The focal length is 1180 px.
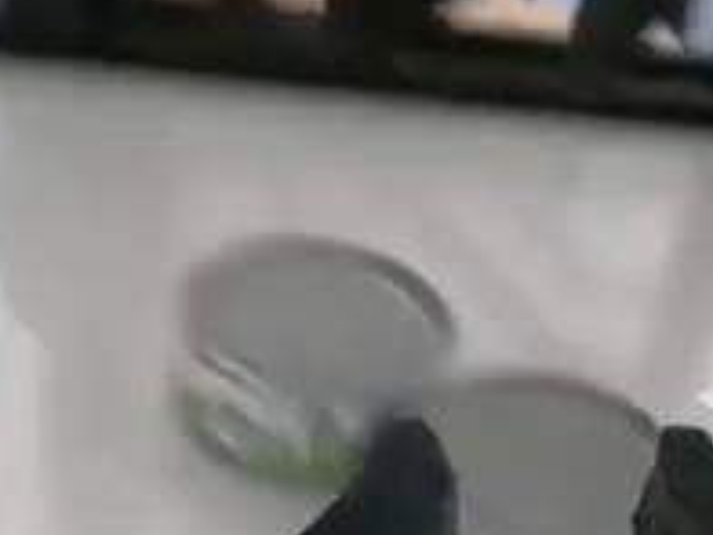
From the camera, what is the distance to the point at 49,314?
0.417 meters

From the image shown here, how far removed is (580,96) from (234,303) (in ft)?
1.000

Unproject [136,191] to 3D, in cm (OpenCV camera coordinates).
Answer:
(-9.0, -3.1, 49.7)

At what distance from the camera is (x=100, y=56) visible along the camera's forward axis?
59.0 cm

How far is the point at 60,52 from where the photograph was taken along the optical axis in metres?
0.586

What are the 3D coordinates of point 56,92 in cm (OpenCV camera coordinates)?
(-14.0, -8.2, 56.6)

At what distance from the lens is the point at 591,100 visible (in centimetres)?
62.0

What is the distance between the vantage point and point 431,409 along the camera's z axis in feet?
1.107

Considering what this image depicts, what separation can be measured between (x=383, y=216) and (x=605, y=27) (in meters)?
0.289

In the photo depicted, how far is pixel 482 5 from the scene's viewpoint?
683mm

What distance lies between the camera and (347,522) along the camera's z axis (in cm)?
8.5

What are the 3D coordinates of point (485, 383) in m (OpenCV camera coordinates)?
(0.039, 0.035, 0.347)

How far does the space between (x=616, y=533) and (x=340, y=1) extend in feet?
0.528

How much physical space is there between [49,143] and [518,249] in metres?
0.209

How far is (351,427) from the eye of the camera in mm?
345

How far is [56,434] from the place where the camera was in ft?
1.203
